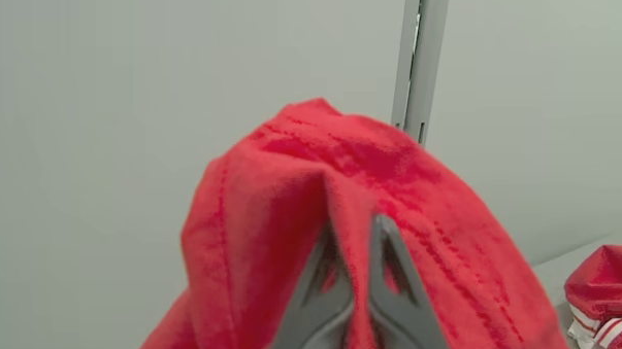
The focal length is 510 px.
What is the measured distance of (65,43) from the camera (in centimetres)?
48.6

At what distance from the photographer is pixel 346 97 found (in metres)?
0.700

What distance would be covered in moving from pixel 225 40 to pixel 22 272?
1.064ft

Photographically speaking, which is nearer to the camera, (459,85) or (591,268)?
(591,268)

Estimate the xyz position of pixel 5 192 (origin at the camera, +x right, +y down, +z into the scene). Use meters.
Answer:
(-0.289, 0.016, 0.494)

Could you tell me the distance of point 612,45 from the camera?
1061 millimetres

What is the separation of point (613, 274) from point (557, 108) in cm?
62.7

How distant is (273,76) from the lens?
62.5 cm

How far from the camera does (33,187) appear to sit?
0.507m

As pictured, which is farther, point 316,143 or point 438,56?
point 438,56

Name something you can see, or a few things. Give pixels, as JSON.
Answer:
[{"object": "red garment", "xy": [447, 303]}]

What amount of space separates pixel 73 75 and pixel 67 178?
0.341 feet

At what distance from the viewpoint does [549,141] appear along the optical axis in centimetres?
104.0

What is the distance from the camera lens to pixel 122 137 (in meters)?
0.541

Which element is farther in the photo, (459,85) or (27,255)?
(459,85)

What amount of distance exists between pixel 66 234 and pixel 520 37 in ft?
2.547

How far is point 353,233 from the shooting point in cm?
8.5

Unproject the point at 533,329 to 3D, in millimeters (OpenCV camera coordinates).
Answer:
(45, 31, 96)
